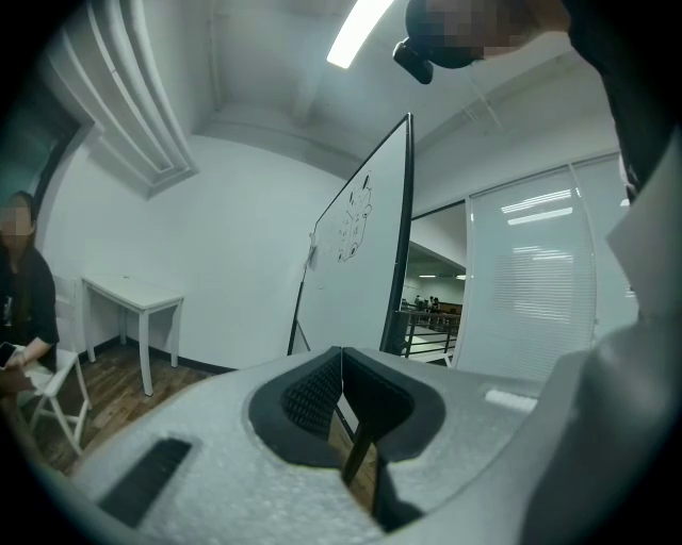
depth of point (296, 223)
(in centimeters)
167.8 cm
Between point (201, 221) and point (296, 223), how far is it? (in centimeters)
100.4 cm
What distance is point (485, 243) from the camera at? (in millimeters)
1238 mm
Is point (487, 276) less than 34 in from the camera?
nope
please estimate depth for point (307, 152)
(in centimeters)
179.1 cm
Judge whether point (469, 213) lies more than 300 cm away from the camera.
nope
